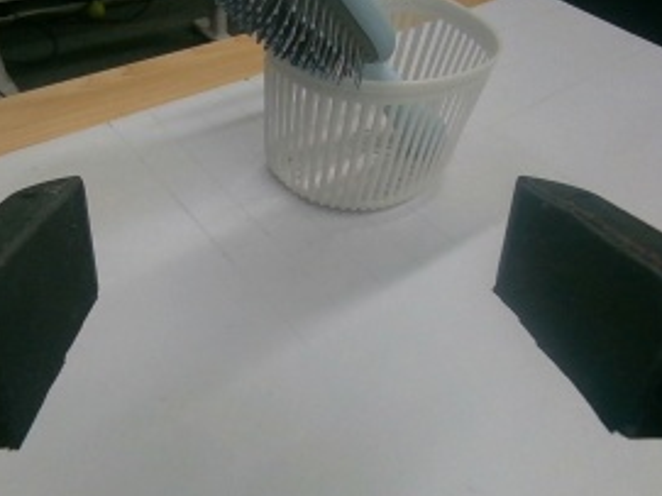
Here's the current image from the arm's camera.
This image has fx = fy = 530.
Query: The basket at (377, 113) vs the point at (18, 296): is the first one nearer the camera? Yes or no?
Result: No.
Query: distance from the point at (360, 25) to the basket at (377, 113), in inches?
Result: 1.9 inches.
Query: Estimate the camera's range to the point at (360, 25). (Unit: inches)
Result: 9.4 inches.
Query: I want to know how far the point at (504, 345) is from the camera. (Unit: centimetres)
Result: 28.7 centimetres.
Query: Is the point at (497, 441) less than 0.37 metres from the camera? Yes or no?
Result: Yes.
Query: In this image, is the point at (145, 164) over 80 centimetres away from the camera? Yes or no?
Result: No.
